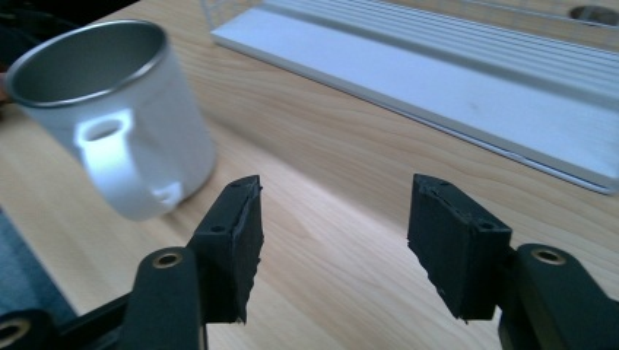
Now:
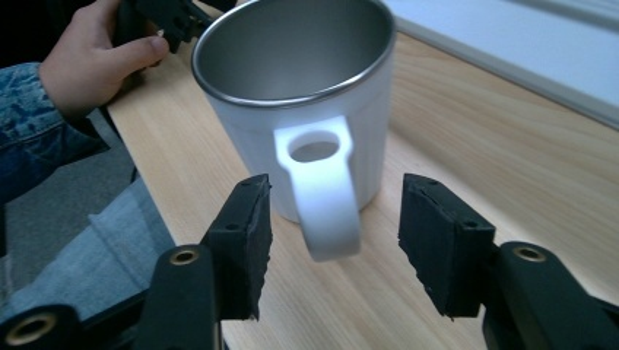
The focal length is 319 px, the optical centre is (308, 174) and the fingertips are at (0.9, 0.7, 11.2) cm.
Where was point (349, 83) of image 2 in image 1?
[127, 82]
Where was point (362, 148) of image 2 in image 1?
[171, 138]
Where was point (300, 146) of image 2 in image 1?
[97, 133]
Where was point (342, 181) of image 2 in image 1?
[122, 150]
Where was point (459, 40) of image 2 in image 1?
[279, 55]
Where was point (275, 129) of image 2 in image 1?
[76, 122]
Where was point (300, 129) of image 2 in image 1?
[94, 120]
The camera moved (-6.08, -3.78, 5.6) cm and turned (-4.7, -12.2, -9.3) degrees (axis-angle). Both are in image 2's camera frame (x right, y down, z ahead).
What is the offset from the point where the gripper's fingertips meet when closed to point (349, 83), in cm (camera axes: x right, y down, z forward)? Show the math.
Match in image 1: (127, 82)
Lens distortion: small
Corrected for the turn = (127, 82) rotated by (4.7, 12.2, 9.3) degrees = (222, 41)
Parallax in x = 222 − 349 = -127 px
Pixels from centre = 222 − 308 = -86 px
Depth = (focal length × move right − pixels from centre × move ahead) / parallax = (319 × (-6.08) − (-86) × 5.6) / (-127) = (-1939.52 − (-481.6)) / (-127) = -1457.92 / (-127) = 11.5 cm
Right of the camera = (x − centre x) × depth / focal length = (349 − 308) × 11.5 / 319 = 1.5 cm
Down from the camera = (y − centre y) × depth / focal length = (83 − 174) × 11.5 / 319 = -3.3 cm
From the fingertips = (right, down, depth) − fingertips = (1.5, -3.3, 11.5) − (0.9, 0.7, 11.2) = (0.6, -4.0, 0.3) cm
Would the fingertips close on that exact spot? no
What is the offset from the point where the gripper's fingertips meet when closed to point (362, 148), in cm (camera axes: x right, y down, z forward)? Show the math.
Match in image 1: (171, 138)
Lens distortion: small
Corrected for the turn = (171, 138) rotated by (4.7, 12.2, 9.3) degrees = (253, 99)
Parallax in x = 253 − 362 = -109 px
Pixels from centre = 253 − 308 = -55 px
Depth = (focal length × move right − pixels from centre × move ahead) / parallax = (319 × (-6.08) − (-55) × 5.6) / (-109) = (-1939.52 − (-308)) / (-109) = -1631.52 / (-109) = 15.0 cm
Right of the camera = (x − centre x) × depth / focal length = (362 − 308) × 15.0 / 319 = 2.5 cm
Down from the camera = (y − centre y) × depth / focal length = (148 − 174) × 15.0 / 319 = -1.2 cm
From the fingertips = (right, down, depth) − fingertips = (2.5, -1.2, 15.0) − (0.9, 0.7, 11.2) = (1.6, -1.9, 3.8) cm
Would the fingertips close on that exact spot? no
